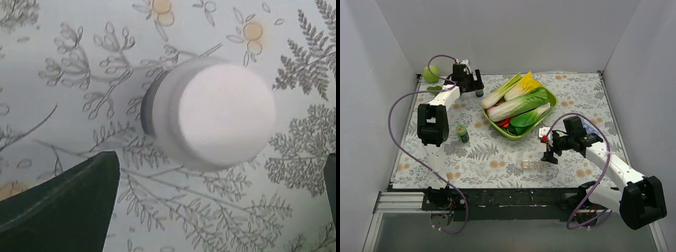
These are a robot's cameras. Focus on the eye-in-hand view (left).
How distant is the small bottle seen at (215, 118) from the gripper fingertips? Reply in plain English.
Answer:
Straight-line range from the fingertips to the small bottle seen at (215, 118): 1.9 cm.
